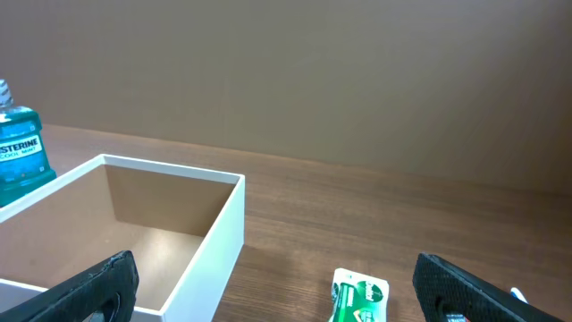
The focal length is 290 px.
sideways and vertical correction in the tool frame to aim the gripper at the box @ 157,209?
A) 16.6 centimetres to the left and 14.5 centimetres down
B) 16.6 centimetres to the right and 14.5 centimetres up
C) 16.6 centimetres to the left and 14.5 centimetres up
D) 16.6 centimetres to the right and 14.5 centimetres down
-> A)
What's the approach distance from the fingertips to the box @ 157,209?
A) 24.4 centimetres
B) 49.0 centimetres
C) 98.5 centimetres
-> A)
